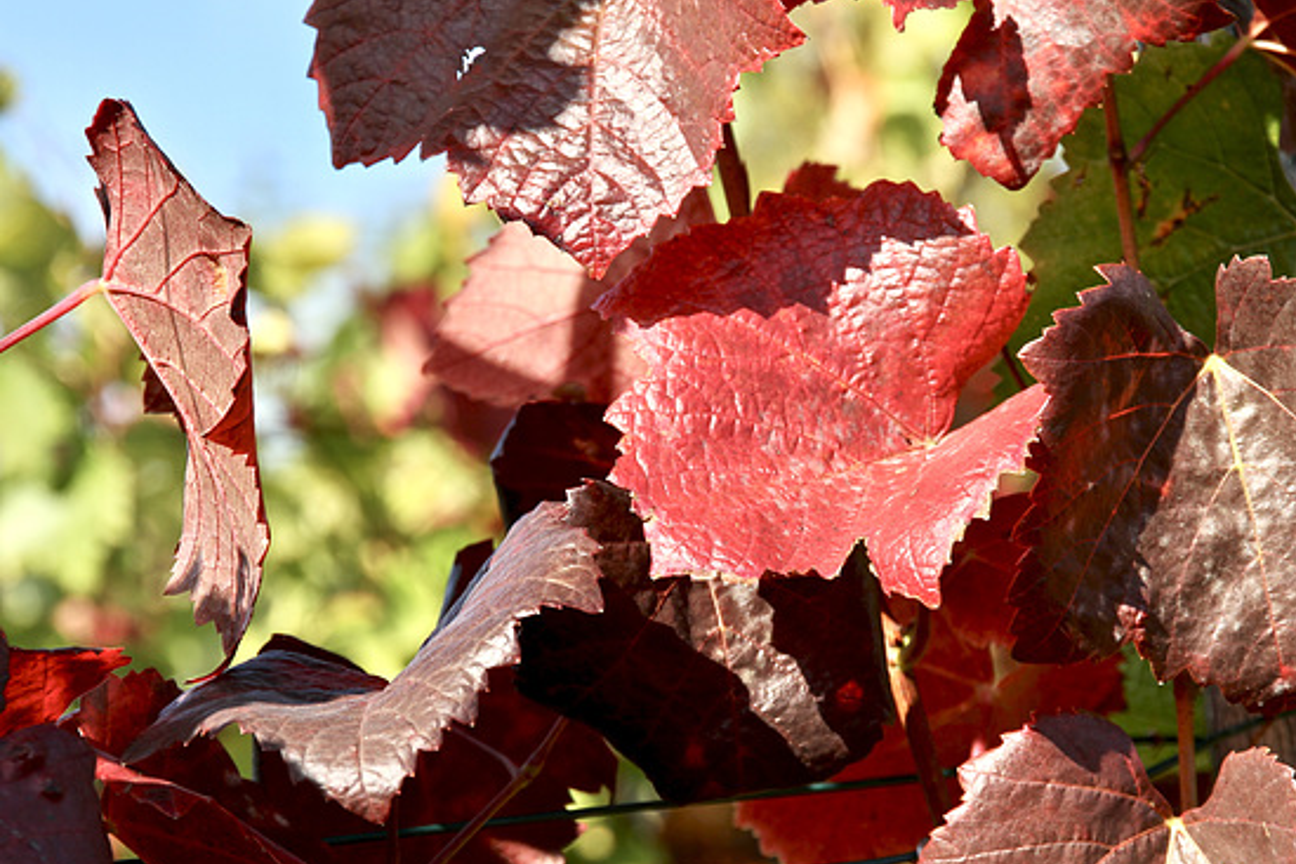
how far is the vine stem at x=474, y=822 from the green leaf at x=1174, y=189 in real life approx. 262 millimetres
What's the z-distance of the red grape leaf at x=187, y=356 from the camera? approx. 525 millimetres
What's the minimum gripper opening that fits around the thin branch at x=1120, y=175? approx. 4 millimetres
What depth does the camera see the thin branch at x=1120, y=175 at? approx. 565 millimetres
